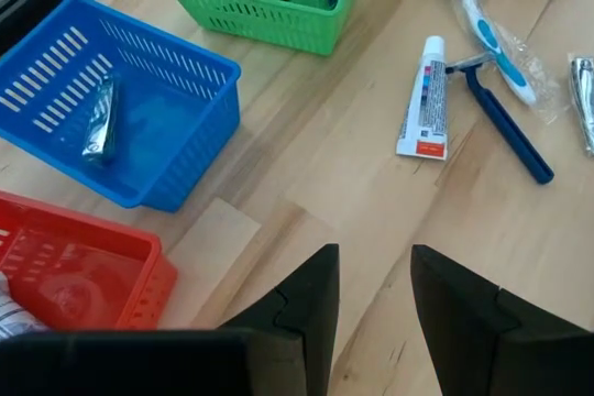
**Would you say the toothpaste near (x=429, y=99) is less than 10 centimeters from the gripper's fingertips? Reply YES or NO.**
NO

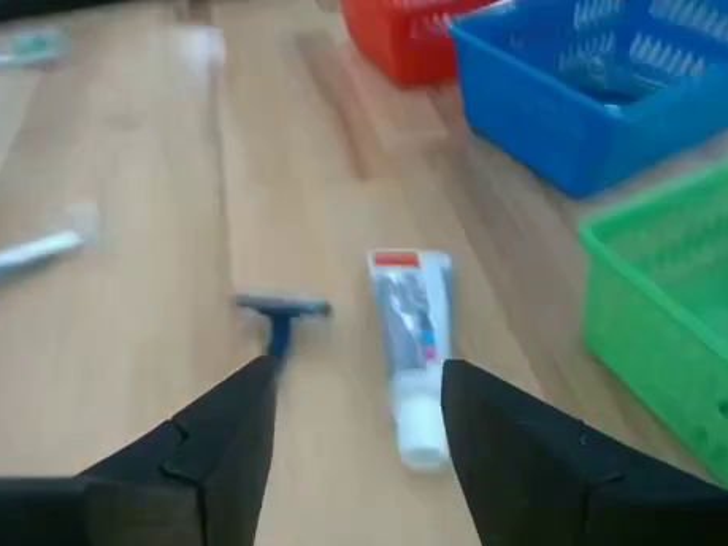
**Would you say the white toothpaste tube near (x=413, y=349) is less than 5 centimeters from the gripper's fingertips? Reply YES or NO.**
NO

